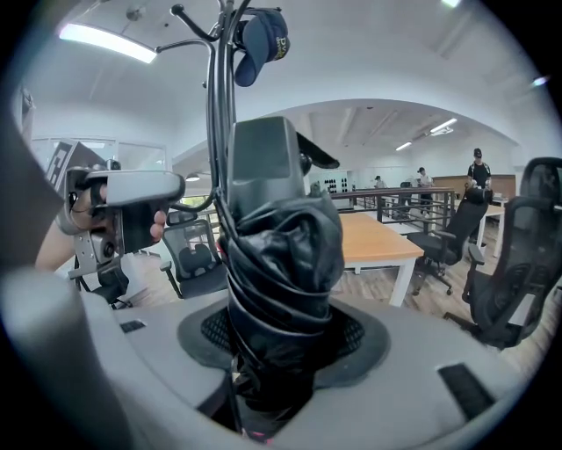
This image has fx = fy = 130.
[request] Can you estimate how far the spot at <279, 282> is from the surface at <304, 237>? Use metres. Leave out the unit.
[reply] 0.024
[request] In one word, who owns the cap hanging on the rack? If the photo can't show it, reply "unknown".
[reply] Unknown
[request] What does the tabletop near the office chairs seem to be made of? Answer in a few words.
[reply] Wood or wood-look laminate
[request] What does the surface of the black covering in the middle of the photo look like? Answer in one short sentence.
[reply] It is shiny and wrinkled, with many folds.
[request] If I'm looking through this camera, how far away is the spot at <279, 282>? Use metres. Leave out the unit.
[reply] 0.060
[request] Depth to the surface at <273, 265>, please. Use metres. Leave out the unit.
[reply] 0.060
